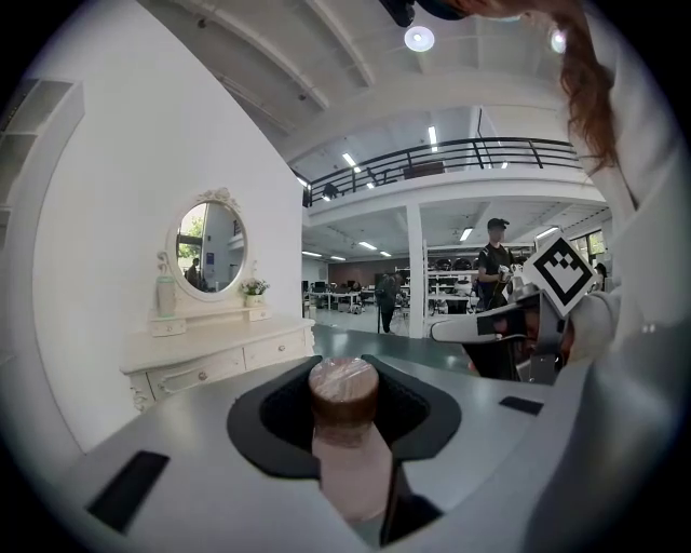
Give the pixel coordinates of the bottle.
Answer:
(349,443)

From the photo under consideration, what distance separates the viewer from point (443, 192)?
7.942 feet

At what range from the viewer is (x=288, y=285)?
4.513 ft

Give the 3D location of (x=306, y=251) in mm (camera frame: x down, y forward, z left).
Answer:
(-786, 4883, 1169)

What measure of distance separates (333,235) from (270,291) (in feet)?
11.828

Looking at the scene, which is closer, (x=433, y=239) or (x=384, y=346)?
(x=384, y=346)

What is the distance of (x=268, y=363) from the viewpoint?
27.92 inches

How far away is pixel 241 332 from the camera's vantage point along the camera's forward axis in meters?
0.713

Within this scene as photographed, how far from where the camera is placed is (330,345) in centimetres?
268.0

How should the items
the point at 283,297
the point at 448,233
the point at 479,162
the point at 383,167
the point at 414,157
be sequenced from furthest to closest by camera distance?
the point at 448,233 → the point at 383,167 → the point at 414,157 → the point at 479,162 → the point at 283,297

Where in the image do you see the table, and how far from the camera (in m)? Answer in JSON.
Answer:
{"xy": [205, 351], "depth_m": 0.468}

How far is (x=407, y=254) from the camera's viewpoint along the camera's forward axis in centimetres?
469.2

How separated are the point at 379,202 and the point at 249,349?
3155 mm

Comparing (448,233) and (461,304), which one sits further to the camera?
(448,233)

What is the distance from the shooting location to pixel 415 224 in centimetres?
264.5

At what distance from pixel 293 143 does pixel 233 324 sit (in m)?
5.323

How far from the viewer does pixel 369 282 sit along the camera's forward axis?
16.719ft

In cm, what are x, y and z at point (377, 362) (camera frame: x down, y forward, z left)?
(5.6, 9.7, -2.1)

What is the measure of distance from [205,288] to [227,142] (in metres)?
1.021
